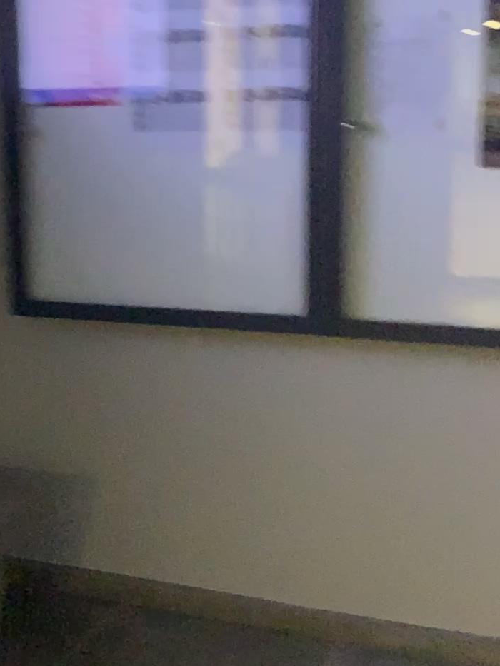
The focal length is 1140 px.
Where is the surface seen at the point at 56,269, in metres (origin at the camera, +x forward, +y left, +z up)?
(3.39, 0.58, 0.19)

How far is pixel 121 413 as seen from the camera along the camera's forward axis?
3406 mm

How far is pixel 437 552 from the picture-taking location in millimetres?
3158

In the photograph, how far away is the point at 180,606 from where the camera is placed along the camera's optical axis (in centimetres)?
341

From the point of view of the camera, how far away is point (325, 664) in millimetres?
3117

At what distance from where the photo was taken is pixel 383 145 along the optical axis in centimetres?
298

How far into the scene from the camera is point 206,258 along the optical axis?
3216 millimetres

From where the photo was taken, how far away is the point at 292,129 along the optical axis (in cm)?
305

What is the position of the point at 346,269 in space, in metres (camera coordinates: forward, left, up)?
(3.08, -0.26, 0.17)

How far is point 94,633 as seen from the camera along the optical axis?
10.7 ft

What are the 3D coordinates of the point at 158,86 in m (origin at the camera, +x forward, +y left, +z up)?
(3.15, 0.25, 0.69)

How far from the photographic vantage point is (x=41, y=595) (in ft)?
11.3

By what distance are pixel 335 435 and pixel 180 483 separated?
510 mm
